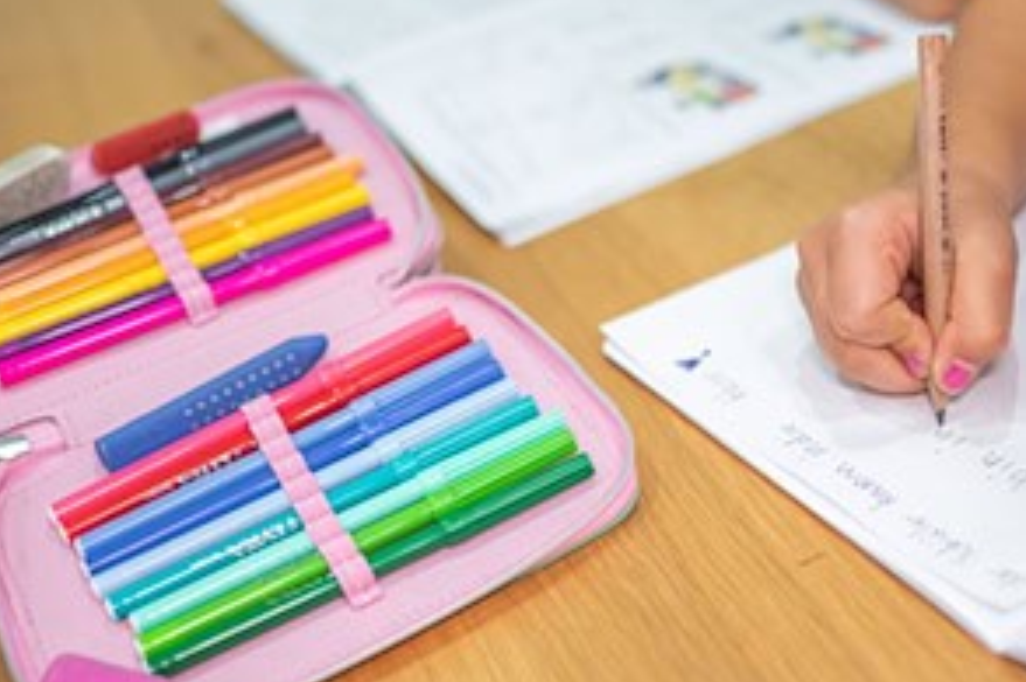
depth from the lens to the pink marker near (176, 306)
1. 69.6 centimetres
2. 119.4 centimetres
1. 69.6 centimetres
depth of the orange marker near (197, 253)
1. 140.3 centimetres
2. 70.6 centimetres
2. 70.6 centimetres
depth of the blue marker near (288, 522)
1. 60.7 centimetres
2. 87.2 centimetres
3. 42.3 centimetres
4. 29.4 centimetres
1. 60.7 centimetres
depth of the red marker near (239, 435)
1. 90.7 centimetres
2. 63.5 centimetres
2. 63.5 centimetres
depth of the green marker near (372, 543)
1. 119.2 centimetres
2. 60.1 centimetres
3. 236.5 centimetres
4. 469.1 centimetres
2. 60.1 centimetres
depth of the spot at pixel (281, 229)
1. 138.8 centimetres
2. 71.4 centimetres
2. 71.4 centimetres
